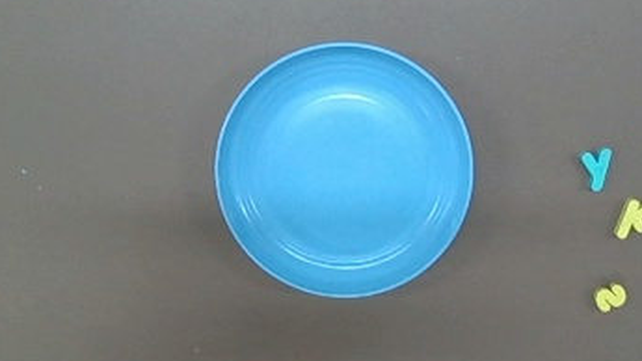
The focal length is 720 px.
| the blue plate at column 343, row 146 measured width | 20 cm |
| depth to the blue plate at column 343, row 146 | 56 cm |
